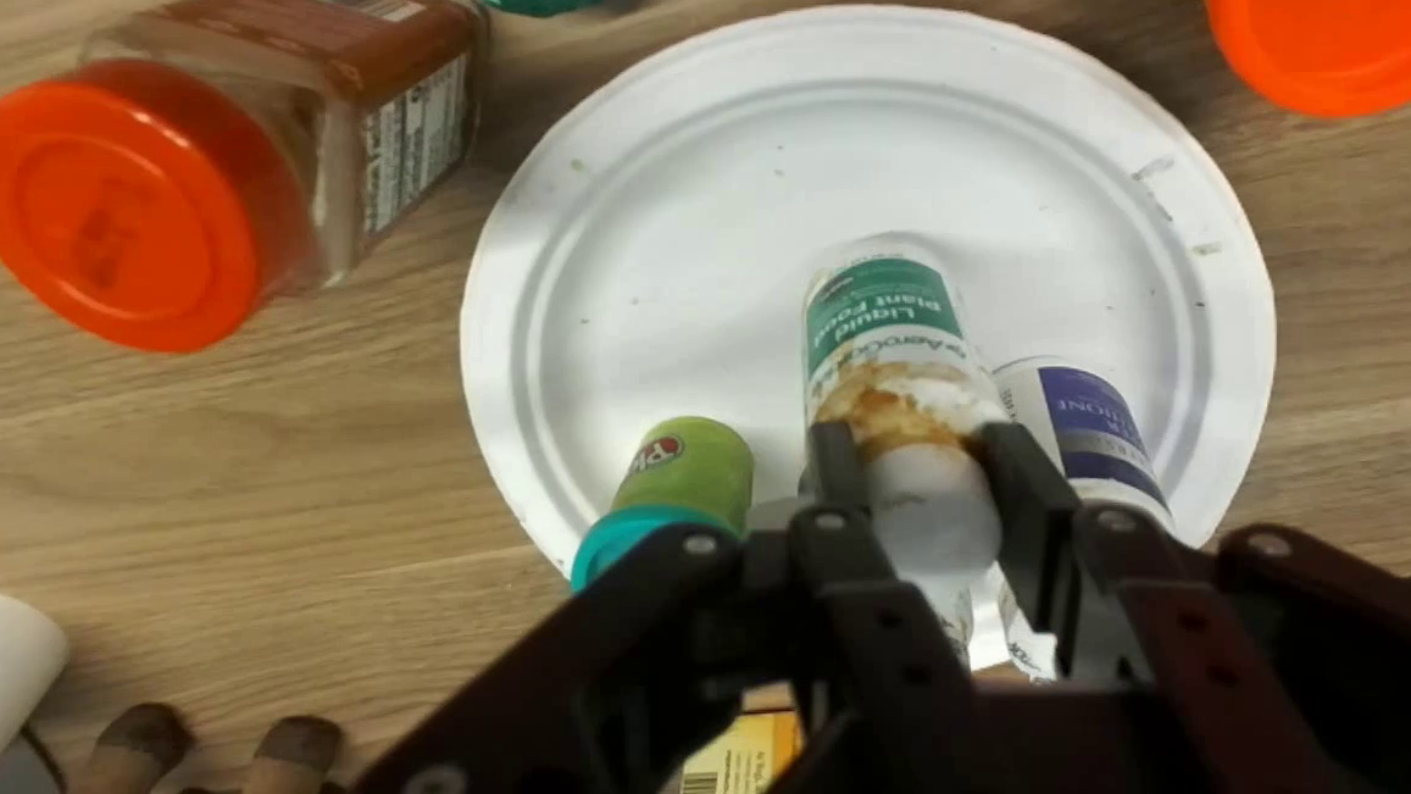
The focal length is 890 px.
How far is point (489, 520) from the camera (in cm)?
30.6
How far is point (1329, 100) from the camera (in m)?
0.16
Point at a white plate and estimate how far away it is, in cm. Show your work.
Pixel: (709, 207)
Opposite edges: (464, 297), (1265, 265)
Apparent span = √((1265 - 464)² + (297 - 265)²) = 802 px
Physical span ≈ 20.2 cm
Depth = focal length × physical span / apparent span = 890 × 20.2 / 802 = 22.4 cm
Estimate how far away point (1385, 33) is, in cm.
15.6
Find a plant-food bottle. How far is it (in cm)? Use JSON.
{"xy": [892, 360], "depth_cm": 17.6}
